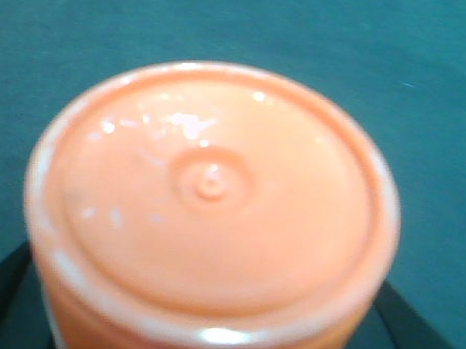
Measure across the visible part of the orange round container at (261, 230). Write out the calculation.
Physical span ~ 5.0 cm
Opposite edges: (29, 230), (398, 230)
Span in the image = 398 - 29 = 369 px
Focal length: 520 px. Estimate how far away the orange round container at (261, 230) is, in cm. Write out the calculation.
Distance from the camera = focal length * physical span / span in the image = 520 * 5.0 / 369 = 7.0 cm
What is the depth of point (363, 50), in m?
0.445
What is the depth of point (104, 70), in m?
0.417
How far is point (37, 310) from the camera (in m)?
0.089
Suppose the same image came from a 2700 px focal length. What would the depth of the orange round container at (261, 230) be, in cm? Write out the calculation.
Distance from the camera = focal length * physical span / span in the image = 2700 * 5.0 / 369 = 36.6 cm
